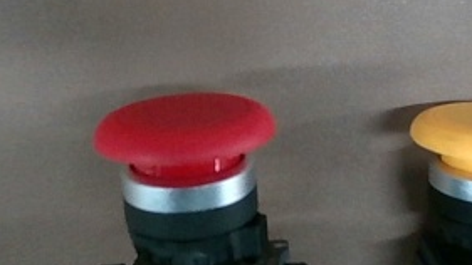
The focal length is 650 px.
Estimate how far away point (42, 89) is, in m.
0.18
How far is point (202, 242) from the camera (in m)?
0.14
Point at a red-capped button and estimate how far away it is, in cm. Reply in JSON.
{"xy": [182, 140], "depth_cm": 13.4}
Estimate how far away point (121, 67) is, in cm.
17.8
